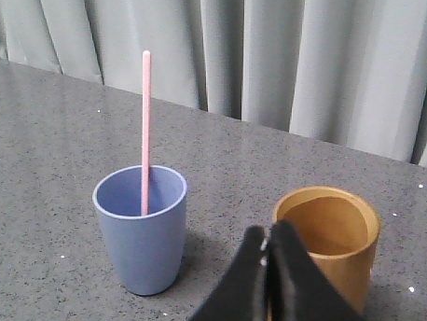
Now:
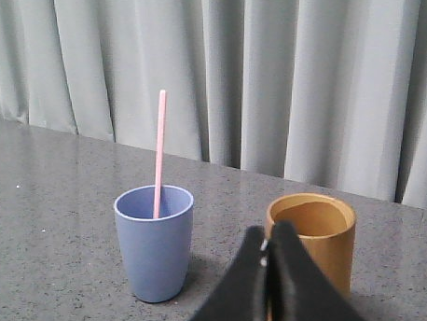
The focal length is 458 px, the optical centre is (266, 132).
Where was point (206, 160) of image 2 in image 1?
[204, 109]
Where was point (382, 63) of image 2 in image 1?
[410, 8]
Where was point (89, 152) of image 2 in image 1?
[74, 98]
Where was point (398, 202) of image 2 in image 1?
[416, 162]
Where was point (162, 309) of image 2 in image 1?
[155, 303]
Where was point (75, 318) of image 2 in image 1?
[58, 315]
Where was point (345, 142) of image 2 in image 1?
[359, 95]
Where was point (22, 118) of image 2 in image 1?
[0, 54]
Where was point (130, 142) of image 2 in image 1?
[120, 84]
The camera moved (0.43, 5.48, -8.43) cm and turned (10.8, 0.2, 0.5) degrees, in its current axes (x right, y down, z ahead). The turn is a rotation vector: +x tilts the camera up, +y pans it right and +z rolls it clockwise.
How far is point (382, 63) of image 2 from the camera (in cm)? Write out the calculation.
In image 1: (410, 8)
Lens distortion: small
Corrected for the turn = (410, 8) rotated by (-10.8, -0.2, -0.5) degrees = (403, 96)
Shift in y = 96 - 63 = 33 px
Pixels from centre = 96 - 132 = -36 px
Depth = (focal length · move down - pixels from centre · move ahead) / shift = (458 · 5.48 - (-36) · (-8.43)) / 33 = (2509.84 - 303.48) / 33 = 2206.36 / 33 = 66.9 cm
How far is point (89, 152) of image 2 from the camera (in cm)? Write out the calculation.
In image 1: (74, 98)
Lens distortion: small
Corrected for the turn = (74, 98) rotated by (-10.8, -0.2, -0.5) degrees = (71, 186)
Shift in y = 186 - 152 = 34 px
Pixels from centre = 186 - 132 = 54 px
Depth = (focal length · move down - pixels from centre · move ahead) / shift = (458 · 5.48 - 54 · (-8.43)) / 34 = (2509.84 - (-455.22)) / 34 = 2965.06 / 34 = 87.2 cm
